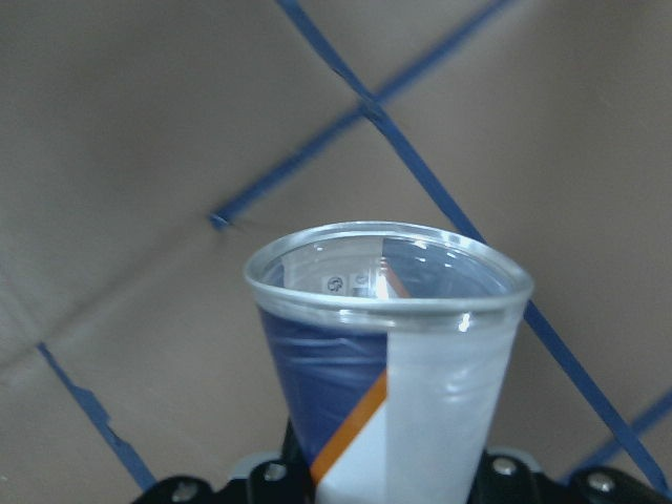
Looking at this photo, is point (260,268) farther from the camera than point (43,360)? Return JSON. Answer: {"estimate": false}
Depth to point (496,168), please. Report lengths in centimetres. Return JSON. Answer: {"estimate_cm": 29.1}
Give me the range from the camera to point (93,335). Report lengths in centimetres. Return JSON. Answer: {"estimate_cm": 28.3}
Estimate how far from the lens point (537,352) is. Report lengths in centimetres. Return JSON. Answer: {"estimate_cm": 28.6}
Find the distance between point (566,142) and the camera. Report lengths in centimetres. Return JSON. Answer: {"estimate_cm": 29.3}
